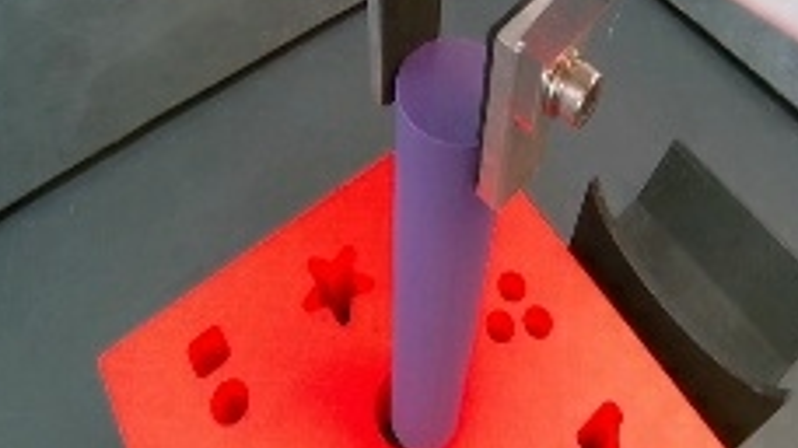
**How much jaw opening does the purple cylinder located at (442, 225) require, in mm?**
From the image, the width of the purple cylinder located at (442, 225) is estimated at 29 mm.

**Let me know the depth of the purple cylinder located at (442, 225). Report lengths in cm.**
The z-distance from the camera to the purple cylinder located at (442, 225) is 15 cm.

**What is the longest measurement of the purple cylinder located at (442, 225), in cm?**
The longest visible dimension of the purple cylinder located at (442, 225) is 14 cm.

